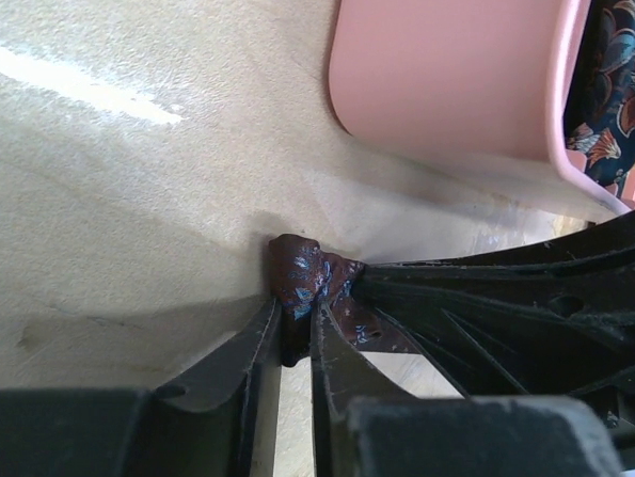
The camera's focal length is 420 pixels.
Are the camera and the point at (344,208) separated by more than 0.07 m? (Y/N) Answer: Y
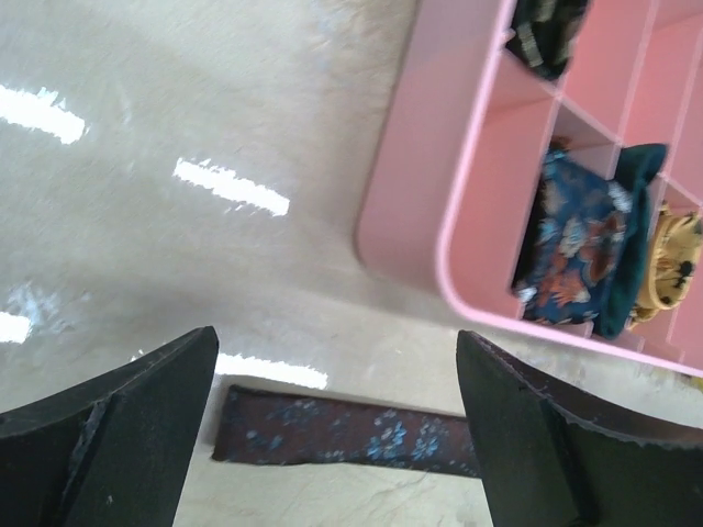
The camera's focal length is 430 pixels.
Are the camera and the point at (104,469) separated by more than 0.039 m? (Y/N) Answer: Y
